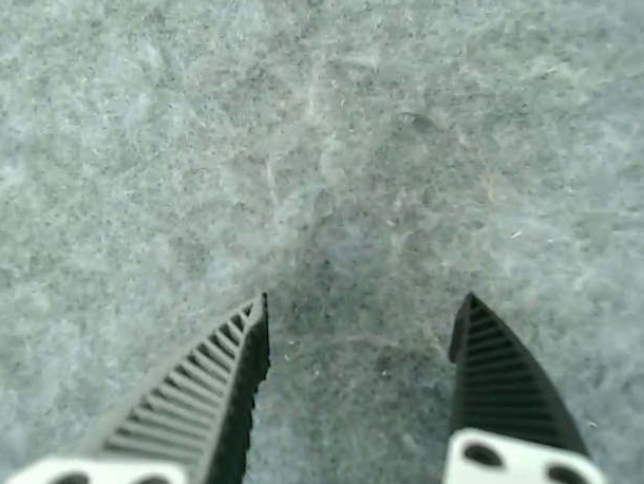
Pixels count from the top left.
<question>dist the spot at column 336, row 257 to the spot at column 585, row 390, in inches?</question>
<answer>3 inches</answer>
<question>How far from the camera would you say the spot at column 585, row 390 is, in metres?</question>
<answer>0.13 metres</answer>
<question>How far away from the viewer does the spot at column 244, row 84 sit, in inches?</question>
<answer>6 inches</answer>
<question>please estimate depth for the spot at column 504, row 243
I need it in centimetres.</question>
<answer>14 centimetres</answer>
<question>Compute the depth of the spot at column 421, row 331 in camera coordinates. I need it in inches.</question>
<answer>5 inches</answer>
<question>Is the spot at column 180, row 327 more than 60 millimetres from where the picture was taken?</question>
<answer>Yes</answer>
